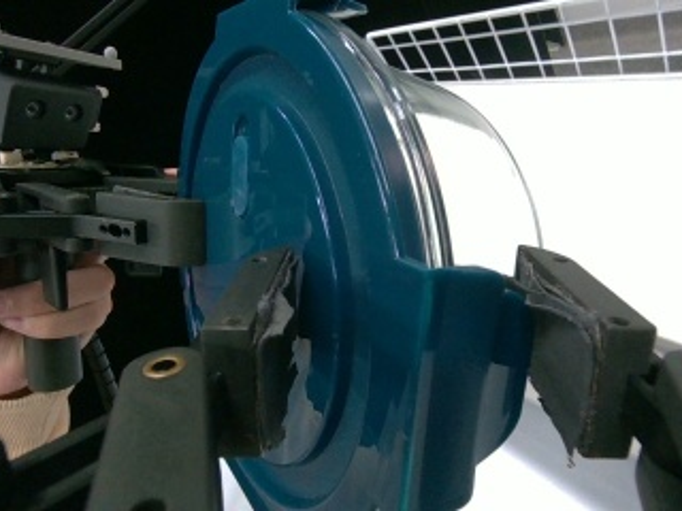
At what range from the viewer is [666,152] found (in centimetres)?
24.5

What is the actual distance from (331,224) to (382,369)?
0.097 feet

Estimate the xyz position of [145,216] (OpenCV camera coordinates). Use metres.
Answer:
(-0.075, -0.015, 0.182)

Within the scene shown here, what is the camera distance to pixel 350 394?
8.8 centimetres

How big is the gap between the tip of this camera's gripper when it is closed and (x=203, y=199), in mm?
104

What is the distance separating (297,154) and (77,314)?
168 millimetres

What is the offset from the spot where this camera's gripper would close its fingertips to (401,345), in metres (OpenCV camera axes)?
(-0.005, 0.008, -0.038)

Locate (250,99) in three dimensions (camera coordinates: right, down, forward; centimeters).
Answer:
(-2.4, -4.2, 12.6)

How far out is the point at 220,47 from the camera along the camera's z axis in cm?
13.7

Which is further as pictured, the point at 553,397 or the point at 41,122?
the point at 41,122

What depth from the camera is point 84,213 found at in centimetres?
17.4

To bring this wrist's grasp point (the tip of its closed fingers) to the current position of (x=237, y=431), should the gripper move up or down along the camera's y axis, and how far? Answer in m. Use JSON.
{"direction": "down", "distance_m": 0.020}

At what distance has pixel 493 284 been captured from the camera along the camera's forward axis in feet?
0.228

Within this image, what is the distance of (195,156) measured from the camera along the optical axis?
0.592 feet

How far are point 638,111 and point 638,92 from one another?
0.039 ft

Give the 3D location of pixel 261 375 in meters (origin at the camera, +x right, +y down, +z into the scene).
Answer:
(-0.012, 0.018, 0.070)

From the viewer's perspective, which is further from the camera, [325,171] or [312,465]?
[312,465]

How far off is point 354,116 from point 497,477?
361mm

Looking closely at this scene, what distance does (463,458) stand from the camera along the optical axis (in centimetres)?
7.4

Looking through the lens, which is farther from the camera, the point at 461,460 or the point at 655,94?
the point at 655,94

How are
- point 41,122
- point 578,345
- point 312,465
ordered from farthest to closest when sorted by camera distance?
1. point 41,122
2. point 312,465
3. point 578,345

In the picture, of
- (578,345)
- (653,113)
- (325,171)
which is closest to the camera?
(578,345)

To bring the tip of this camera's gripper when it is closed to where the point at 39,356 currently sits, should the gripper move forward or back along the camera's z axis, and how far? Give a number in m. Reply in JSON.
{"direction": "forward", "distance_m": 0.107}

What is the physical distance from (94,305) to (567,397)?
0.213 m

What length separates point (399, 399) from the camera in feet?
0.248

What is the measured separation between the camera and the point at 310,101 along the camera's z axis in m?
0.095
